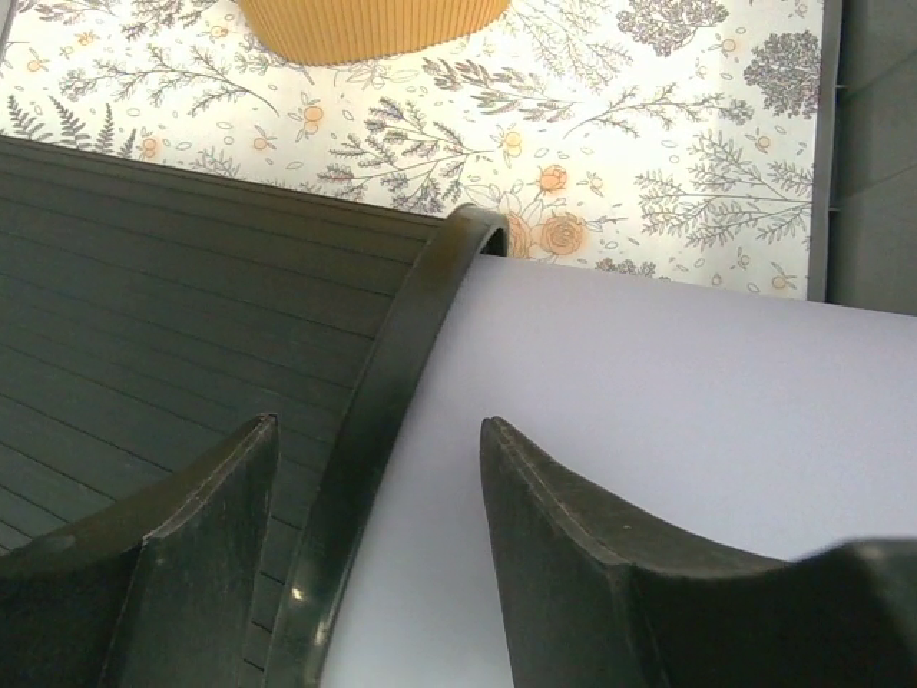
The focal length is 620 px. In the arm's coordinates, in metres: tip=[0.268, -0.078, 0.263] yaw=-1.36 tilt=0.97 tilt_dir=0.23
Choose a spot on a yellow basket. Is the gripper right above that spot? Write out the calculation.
Yellow basket: at (321, 32)
Going straight down, the gripper lands at: (399, 416)
Error right in the picture ~ -0.051 m
Error up in the picture ~ 0.255 m
Picture right, in the arm's axes = (cos(yaw), sin(yaw)) = (cos(-1.36), sin(-1.36)) = (0.209, -0.978)
Picture up, in the arm's axes = (-sin(yaw), cos(yaw)) = (0.978, 0.209)
Move = error right * picture right + error up * picture up = -0.051 * (0.209, -0.978) + 0.255 * (0.978, 0.209) = (0.239, 0.103) m
Target = tip + move = (0.268, -0.078) + (0.239, 0.103) = (0.507, 0.025) m
Distance to move = sqrt(0.239**2 + 0.103**2) = 0.260 m
Lined up (within 0.02 m)? 0.260 >= 0.02, so no
